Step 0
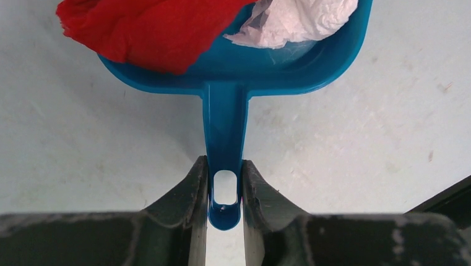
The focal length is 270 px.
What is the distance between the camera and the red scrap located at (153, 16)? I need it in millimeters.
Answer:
About 100 millimetres.
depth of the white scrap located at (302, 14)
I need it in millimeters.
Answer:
About 115 millimetres.
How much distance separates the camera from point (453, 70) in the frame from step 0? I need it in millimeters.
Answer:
About 143 millimetres.
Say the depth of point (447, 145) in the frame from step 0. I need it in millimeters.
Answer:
About 155 millimetres.
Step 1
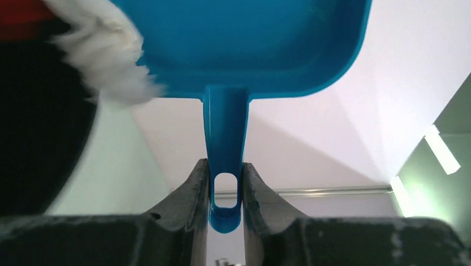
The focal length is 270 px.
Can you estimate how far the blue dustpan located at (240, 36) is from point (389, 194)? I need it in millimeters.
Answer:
About 1160 millimetres.
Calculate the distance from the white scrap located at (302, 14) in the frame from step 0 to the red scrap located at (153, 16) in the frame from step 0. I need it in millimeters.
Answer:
About 62 millimetres.
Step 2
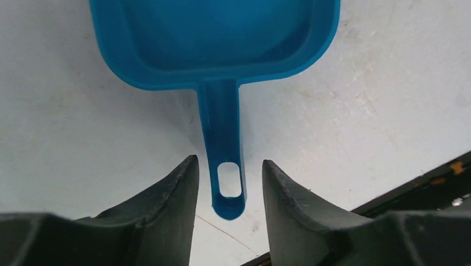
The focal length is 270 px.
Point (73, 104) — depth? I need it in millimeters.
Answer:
About 163 millimetres.
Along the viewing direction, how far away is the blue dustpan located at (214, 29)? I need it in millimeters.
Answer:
About 146 millimetres.
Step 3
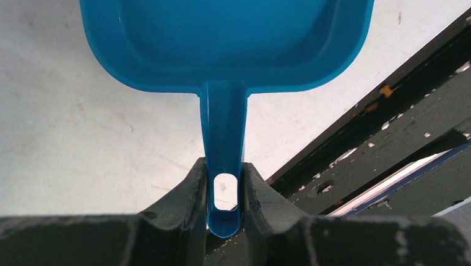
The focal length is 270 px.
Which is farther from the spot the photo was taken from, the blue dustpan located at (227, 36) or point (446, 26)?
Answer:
Point (446, 26).
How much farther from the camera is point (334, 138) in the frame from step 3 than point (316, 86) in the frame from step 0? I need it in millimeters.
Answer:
82 millimetres.
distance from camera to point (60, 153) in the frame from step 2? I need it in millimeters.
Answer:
About 174 millimetres.
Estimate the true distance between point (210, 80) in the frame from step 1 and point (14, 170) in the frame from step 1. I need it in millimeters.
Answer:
About 95 millimetres.
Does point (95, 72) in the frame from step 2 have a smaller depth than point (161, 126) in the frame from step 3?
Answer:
Yes.
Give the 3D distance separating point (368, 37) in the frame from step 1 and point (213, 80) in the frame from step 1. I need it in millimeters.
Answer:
About 605 millimetres.
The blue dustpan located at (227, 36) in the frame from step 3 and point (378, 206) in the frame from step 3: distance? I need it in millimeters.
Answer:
About 203 millimetres.
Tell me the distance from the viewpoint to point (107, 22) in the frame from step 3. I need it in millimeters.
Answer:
About 111 millimetres.
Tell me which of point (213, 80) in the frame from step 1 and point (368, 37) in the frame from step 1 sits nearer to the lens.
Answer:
Point (213, 80) in the frame from step 1.
